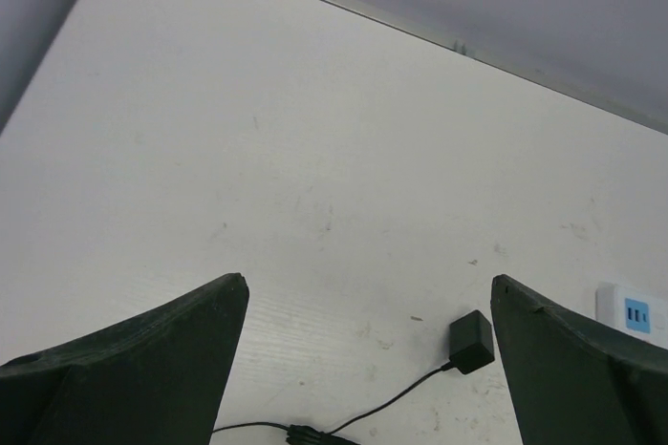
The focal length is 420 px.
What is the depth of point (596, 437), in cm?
7.5
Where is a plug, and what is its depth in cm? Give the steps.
Location: (471, 328)
Edges: (469, 314), (473, 372)
Apparent size = √((473 - 469)² + (372 - 314)²) = 58 px
Actual size ≈ 5.2 cm
Distance = focal length · actual size / apparent size = 420 · 5.2 / 58 = 37.7 cm
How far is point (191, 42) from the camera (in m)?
0.431
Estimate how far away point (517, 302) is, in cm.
11.9
